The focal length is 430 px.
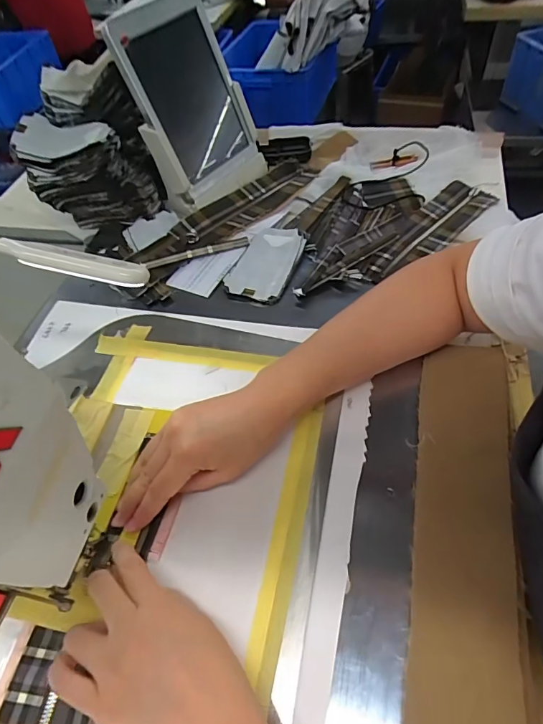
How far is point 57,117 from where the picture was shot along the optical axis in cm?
56.0

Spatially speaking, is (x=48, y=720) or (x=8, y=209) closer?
(x=48, y=720)

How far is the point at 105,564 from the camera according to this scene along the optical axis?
0.337 metres

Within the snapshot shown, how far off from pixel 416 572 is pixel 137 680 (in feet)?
0.663

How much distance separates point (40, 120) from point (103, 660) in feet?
2.009

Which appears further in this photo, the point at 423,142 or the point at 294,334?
the point at 423,142

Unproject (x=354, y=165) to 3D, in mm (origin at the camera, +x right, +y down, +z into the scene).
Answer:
(122, -287, 629)

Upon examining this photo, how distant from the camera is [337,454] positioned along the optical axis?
0.375 m

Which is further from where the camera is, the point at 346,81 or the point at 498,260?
the point at 346,81

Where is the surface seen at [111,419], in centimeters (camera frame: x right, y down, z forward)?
(-15.7, 5.7, 42.0)

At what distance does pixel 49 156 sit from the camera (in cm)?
54.3

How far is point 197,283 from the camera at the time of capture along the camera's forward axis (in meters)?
0.526

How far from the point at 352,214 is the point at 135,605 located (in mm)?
497

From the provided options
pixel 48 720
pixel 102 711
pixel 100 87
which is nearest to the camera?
pixel 102 711

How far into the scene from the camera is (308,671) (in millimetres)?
292

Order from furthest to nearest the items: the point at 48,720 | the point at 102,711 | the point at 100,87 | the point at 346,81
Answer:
the point at 346,81
the point at 100,87
the point at 48,720
the point at 102,711

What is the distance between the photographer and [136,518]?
346 mm

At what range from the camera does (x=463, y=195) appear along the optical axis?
1.998ft

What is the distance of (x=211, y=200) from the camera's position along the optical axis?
2.004ft

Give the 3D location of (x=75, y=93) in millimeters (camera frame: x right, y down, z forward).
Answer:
(-249, -342, 553)

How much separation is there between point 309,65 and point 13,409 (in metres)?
1.763

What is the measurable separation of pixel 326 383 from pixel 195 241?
0.993 feet

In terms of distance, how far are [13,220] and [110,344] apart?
1.386ft
